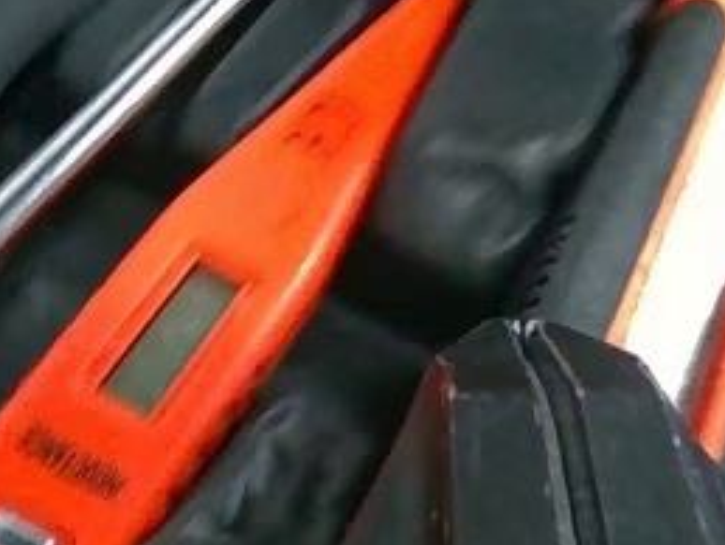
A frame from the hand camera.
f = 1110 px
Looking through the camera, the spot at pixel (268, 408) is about 9.7 centimetres away.
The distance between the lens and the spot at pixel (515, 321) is 9.7 centimetres.
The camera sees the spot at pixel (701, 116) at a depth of 12.4 centimetres.
